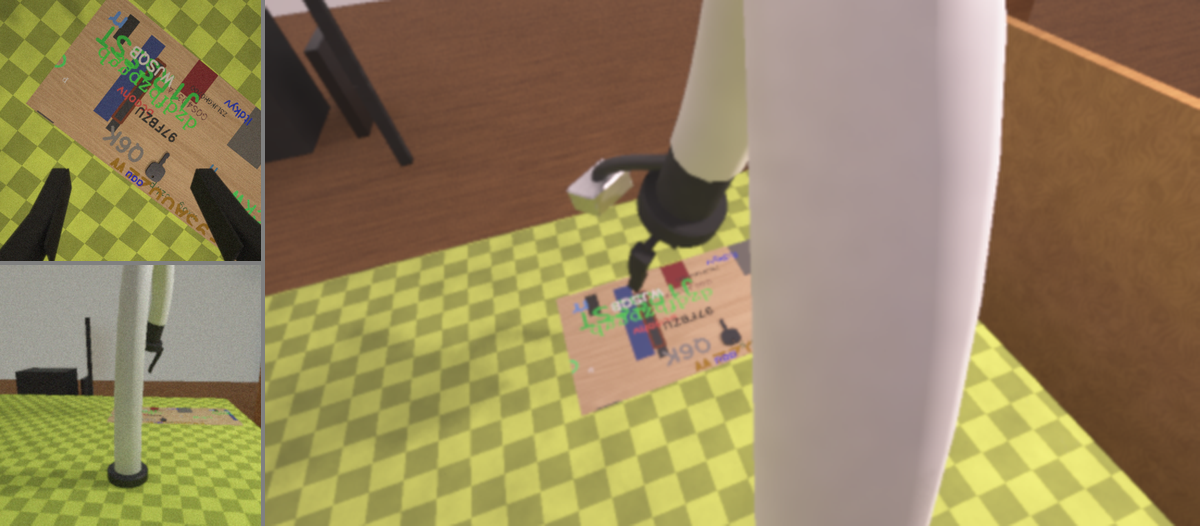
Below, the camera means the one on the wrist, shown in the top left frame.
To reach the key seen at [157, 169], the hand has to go right.
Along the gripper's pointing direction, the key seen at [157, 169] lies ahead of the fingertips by 0.131 m.
